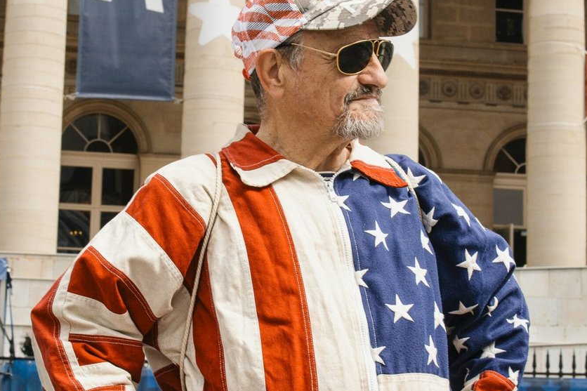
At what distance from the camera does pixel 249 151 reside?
2.65 meters

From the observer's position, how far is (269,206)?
8.33ft

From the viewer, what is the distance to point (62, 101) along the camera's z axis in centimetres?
2169

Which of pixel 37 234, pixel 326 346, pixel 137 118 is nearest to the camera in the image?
pixel 326 346

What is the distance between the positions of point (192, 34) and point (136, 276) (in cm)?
1899

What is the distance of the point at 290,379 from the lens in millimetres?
2395

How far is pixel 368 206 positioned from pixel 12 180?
17703mm

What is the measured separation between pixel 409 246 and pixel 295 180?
0.86 ft

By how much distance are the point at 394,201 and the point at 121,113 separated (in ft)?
78.2

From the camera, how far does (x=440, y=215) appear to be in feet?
9.14

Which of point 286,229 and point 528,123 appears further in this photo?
point 528,123

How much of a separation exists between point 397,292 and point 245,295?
11.8 inches

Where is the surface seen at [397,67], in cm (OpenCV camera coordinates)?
(167, -207, 2154)

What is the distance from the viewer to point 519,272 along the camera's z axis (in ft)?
68.3

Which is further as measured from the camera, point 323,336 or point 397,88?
point 397,88

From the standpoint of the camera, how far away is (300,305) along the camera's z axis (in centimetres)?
245

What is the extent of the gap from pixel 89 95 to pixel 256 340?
16913 millimetres

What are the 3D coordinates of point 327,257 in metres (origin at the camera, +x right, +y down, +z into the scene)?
(0.06, 0.12, 2.51)

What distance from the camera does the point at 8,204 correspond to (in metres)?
19.7

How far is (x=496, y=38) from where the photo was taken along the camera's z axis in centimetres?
2814

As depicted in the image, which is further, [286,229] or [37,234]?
[37,234]

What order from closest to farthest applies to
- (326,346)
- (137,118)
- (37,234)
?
(326,346) < (37,234) < (137,118)

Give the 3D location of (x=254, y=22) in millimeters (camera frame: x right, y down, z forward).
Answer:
(-80, -355, 2716)
